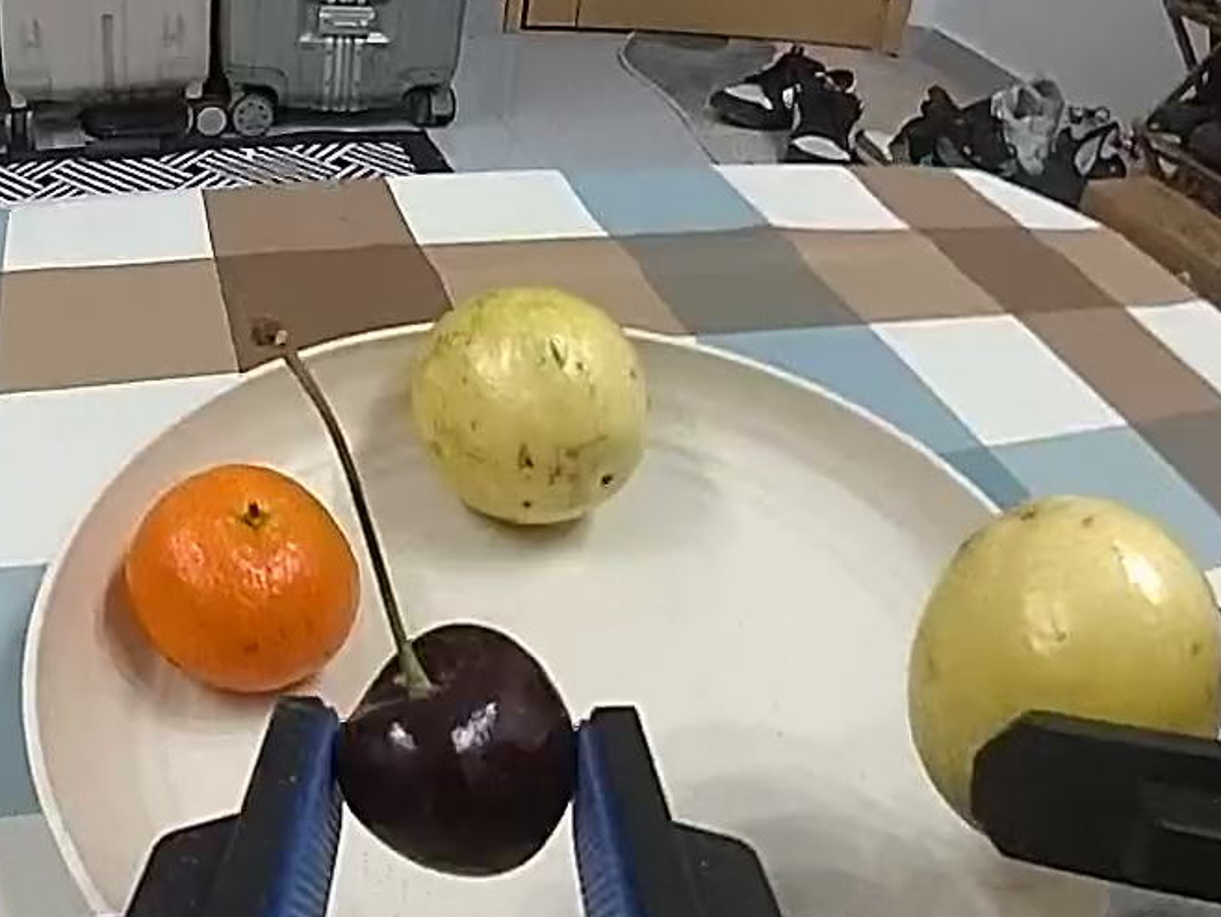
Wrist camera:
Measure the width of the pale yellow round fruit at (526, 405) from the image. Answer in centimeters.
5.6
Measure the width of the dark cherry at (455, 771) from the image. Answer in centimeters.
2.7
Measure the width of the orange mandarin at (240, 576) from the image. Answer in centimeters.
4.8
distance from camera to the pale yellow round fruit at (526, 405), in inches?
9.9
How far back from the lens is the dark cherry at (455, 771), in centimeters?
12.1
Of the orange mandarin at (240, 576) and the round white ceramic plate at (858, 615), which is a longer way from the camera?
round white ceramic plate
